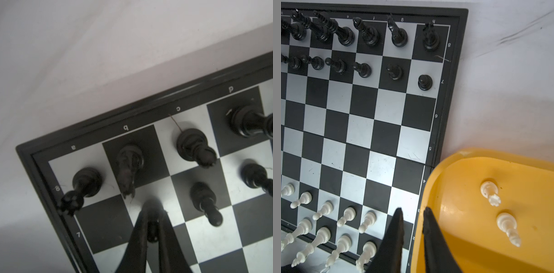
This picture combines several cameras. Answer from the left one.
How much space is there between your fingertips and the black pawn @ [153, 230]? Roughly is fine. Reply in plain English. About 1 cm from the black pawn @ [153, 230].
